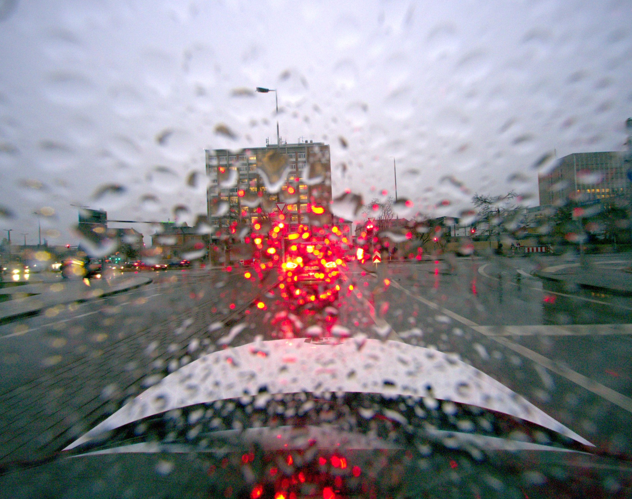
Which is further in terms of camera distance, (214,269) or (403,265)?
(214,269)

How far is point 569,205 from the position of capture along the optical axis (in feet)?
28.3

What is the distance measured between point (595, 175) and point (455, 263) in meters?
10.9

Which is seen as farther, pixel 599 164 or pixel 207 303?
pixel 599 164

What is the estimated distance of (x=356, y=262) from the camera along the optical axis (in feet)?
50.9

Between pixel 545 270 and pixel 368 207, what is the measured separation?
10.9 metres

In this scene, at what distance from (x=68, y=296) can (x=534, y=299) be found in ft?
56.7

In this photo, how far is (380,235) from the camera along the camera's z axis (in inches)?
599

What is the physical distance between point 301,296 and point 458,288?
19.2 ft

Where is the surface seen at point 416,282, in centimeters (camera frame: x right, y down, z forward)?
(586, 206, 1445)

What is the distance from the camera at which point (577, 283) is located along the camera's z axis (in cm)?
862

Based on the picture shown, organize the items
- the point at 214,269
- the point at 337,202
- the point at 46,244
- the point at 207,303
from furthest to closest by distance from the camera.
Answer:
the point at 46,244
the point at 214,269
the point at 337,202
the point at 207,303

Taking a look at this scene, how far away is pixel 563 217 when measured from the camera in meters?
8.68

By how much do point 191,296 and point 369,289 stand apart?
1030cm

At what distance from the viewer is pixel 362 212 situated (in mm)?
18420

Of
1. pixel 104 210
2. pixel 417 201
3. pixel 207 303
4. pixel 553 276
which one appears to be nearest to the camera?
pixel 207 303

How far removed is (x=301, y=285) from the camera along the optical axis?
25.1 feet

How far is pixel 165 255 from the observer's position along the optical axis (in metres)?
55.6

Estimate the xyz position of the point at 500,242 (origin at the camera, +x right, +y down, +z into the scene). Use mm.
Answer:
(37631, -1233, 49353)

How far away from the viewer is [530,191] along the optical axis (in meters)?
9.14

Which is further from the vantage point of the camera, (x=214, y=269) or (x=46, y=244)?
(x=46, y=244)

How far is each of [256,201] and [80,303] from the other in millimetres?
9472

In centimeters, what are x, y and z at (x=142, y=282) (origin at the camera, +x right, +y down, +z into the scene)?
(-1118, 212, 1486)
